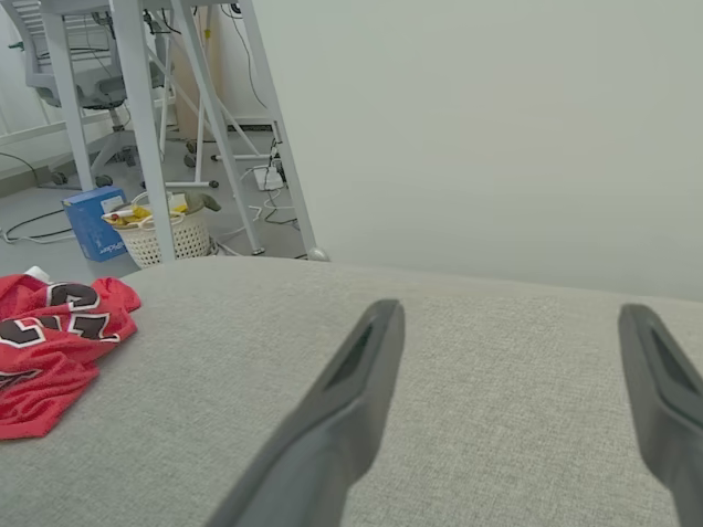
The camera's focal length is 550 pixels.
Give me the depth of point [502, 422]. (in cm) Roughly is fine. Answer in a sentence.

It's about 30 cm away.

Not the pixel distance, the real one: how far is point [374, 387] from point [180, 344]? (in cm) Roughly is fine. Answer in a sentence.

My estimate is 41 cm.

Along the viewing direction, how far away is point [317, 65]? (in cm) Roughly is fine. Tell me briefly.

Maybe 78 cm.

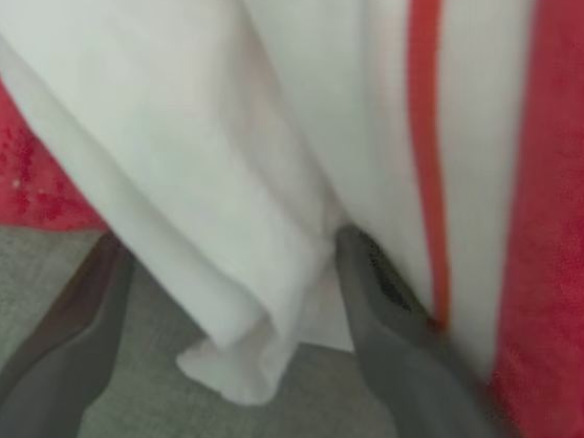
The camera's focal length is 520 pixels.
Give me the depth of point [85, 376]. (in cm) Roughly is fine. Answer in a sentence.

It's about 8 cm away.

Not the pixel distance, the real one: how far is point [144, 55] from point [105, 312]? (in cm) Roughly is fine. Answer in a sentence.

My estimate is 4 cm.

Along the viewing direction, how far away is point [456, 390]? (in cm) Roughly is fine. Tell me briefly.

Maybe 7 cm.

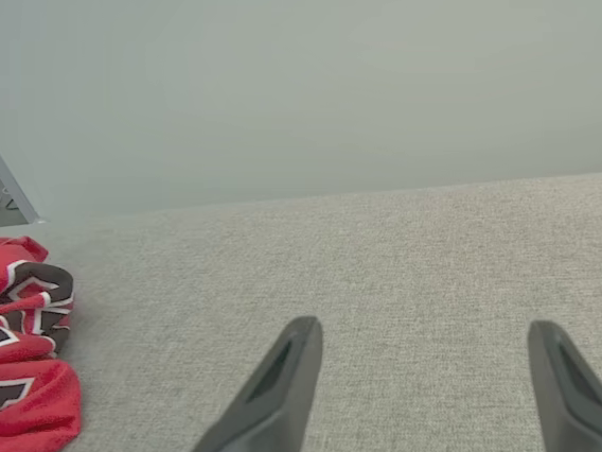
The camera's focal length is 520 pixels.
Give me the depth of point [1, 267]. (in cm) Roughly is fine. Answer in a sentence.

It's about 28 cm away.

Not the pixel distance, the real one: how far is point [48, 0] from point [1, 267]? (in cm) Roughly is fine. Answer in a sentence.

My estimate is 50 cm.

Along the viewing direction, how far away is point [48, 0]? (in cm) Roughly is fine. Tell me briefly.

Maybe 67 cm.

